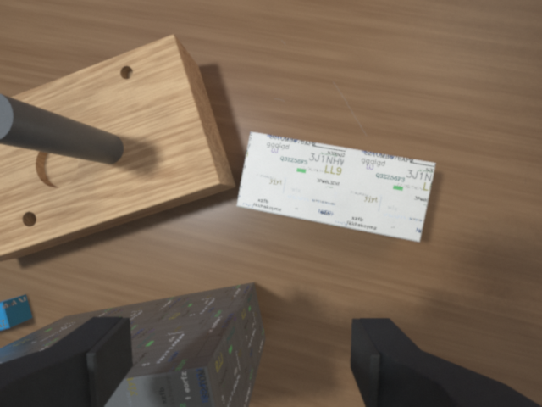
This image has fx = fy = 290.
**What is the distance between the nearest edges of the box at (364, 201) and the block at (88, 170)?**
about 1.0 centimeters

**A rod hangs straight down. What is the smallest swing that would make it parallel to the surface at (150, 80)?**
about 90°

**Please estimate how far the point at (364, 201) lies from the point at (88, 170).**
about 17.1 centimeters

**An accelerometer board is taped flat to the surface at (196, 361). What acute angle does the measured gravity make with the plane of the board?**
about 0°

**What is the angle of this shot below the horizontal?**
about 84°

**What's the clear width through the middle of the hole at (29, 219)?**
about 1.0 centimeters

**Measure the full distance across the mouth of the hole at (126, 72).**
about 0.8 centimeters

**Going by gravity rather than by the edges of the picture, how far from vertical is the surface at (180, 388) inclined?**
about 90°

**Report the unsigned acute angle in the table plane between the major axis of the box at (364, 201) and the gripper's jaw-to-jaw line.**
about 11°

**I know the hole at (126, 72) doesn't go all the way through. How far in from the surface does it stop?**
about 0.6 centimeters

